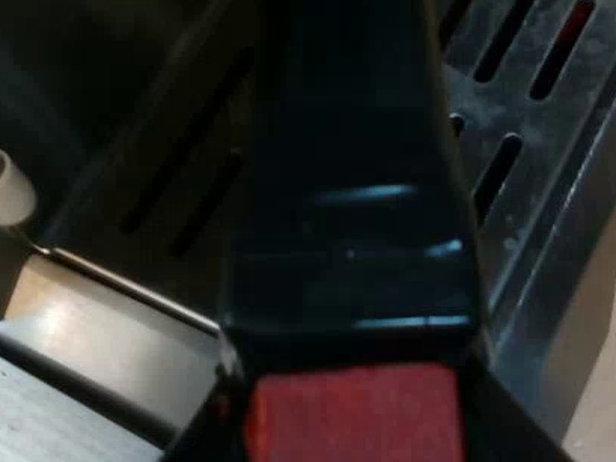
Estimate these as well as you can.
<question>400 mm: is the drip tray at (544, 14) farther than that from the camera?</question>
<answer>no</answer>
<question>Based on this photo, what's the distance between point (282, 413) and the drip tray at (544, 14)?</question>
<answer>about 192 mm</answer>
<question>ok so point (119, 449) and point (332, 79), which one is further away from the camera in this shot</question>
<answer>point (119, 449)</answer>
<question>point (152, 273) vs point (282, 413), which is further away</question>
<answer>point (152, 273)</answer>
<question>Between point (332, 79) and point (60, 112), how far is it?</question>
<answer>about 137 mm</answer>
